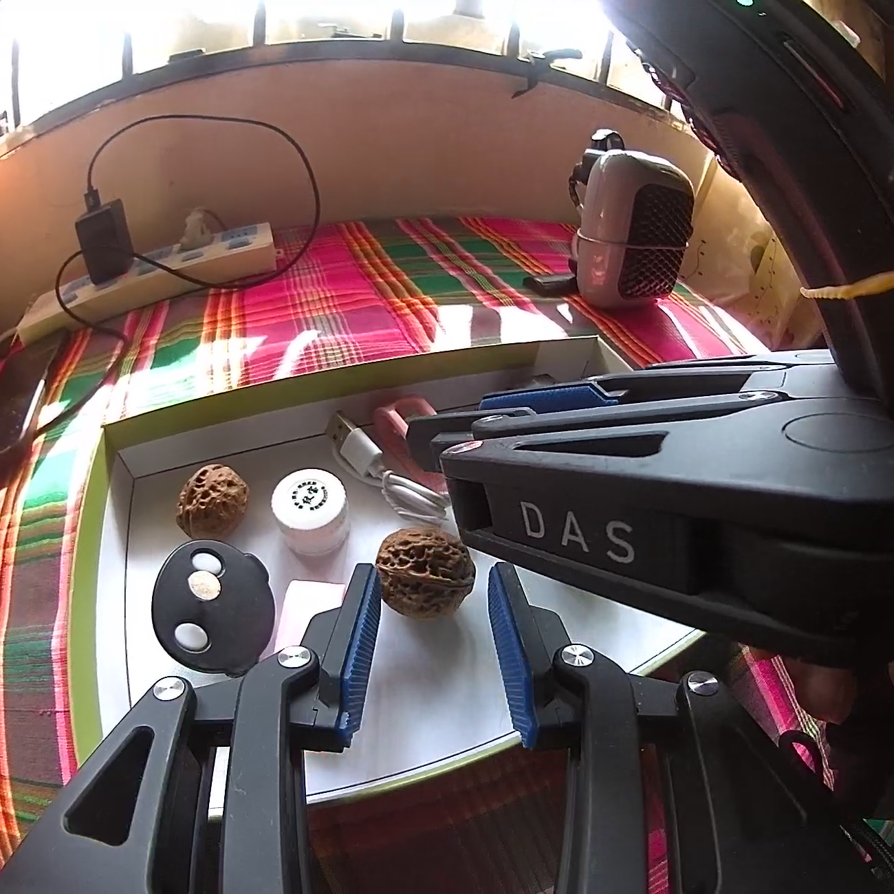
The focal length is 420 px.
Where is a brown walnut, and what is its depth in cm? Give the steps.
Position in the image: (426, 572)
Edges: (418, 527), (434, 617)
Size in pixels = √((434 - 418)² + (617 - 527)²) = 91 px
Physical size ≈ 2.8 cm
Distance from the camera = focal length · physical size / size in pixels = 420 · 2.8 / 91 = 12.9 cm
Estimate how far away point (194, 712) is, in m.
0.062
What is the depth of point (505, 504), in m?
0.069
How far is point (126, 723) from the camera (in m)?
0.051
